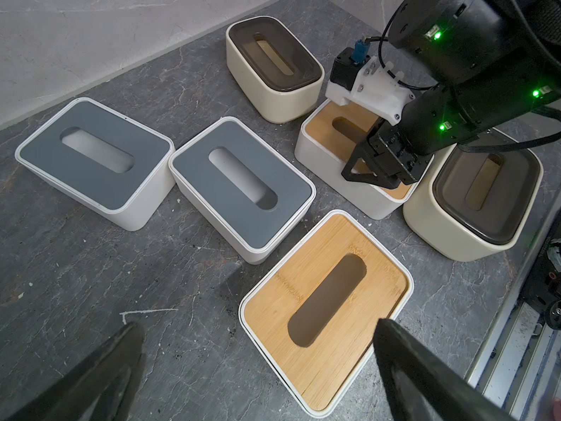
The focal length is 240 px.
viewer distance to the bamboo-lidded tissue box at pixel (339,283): 26.5 centimeters
